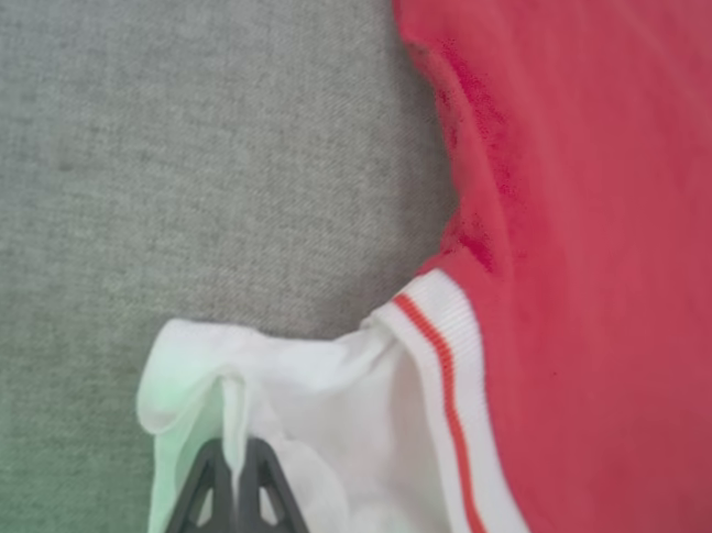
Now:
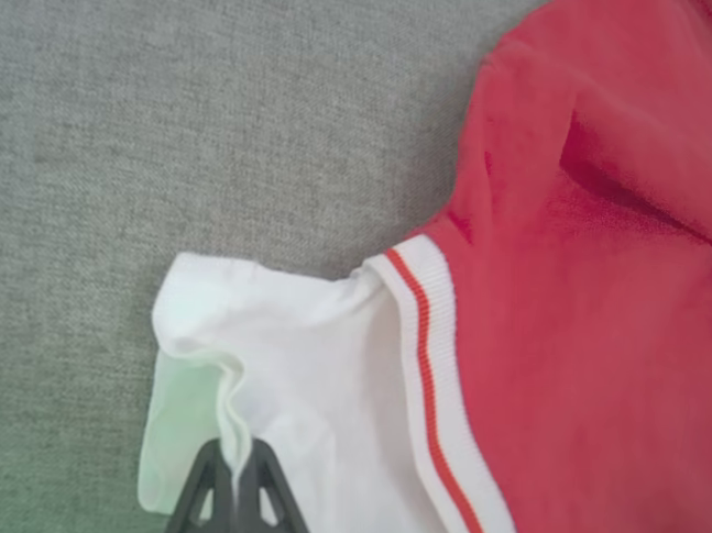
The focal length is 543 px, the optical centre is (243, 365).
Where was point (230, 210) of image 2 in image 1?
[266, 218]
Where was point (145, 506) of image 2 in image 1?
out of view
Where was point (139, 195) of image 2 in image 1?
[170, 203]
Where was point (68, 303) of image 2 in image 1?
[97, 322]
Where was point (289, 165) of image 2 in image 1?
[329, 167]
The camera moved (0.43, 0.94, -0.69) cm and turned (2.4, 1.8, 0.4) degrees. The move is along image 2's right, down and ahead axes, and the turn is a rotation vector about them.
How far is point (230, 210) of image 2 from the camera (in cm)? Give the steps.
Same point in image 1: (266, 218)
Lens distortion: small
Corrected for the turn = (266, 218) rotated by (-2.4, -1.8, -0.4) degrees = (248, 242)
Disparity in y = 242 − 210 = 32 px
Pixels from centre = 242 − 365 = -123 px
Depth = (focal length × move down − pixels from centre × move ahead) ÷ disparity = (543 × 0.94 − (-123) × (-0.69)) ÷ 32 = (510.42 − 84.87) ÷ 32 = 425.55 ÷ 32 = 13.3 cm
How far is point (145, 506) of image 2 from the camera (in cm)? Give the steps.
Same point in image 1: out of view, so can't triangulate
Depth ≈ 11.8 cm
